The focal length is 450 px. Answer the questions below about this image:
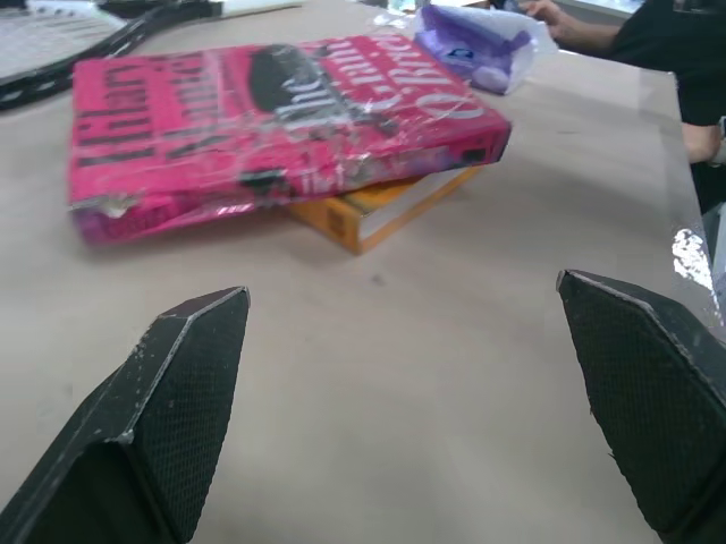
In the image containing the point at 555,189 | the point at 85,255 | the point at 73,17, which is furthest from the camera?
the point at 73,17

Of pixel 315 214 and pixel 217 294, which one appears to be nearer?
pixel 217 294

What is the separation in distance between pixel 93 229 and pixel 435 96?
20.5cm

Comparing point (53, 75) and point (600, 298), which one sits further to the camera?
point (53, 75)

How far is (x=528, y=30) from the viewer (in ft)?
1.49

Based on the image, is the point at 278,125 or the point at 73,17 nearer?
the point at 278,125

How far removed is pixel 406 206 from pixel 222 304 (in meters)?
0.20

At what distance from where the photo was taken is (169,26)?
0.50m

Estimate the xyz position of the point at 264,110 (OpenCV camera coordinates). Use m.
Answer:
(-0.056, -0.091, 0.253)

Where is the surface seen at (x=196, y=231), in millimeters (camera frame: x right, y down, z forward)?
(-89, -22, 239)

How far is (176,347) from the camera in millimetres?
67

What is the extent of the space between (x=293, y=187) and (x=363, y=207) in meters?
0.04

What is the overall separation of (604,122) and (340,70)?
0.28 metres

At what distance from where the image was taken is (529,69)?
0.50m

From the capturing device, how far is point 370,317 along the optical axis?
205mm

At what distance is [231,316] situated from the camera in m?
0.09

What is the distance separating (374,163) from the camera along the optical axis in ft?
0.77

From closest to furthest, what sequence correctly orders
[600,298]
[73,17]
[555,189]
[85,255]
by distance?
[600,298] → [85,255] → [555,189] → [73,17]

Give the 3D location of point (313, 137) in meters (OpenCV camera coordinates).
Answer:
(-0.026, -0.071, 0.236)

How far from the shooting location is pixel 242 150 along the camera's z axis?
0.734 ft

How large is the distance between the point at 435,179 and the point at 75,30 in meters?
0.41

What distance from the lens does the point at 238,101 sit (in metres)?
0.26

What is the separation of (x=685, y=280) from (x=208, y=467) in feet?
0.91
